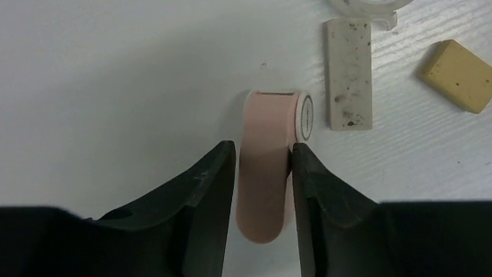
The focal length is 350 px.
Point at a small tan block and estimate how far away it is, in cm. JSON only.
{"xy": [454, 71], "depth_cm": 16.3}
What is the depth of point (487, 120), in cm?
17.6
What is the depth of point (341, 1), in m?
0.159
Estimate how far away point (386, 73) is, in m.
0.175
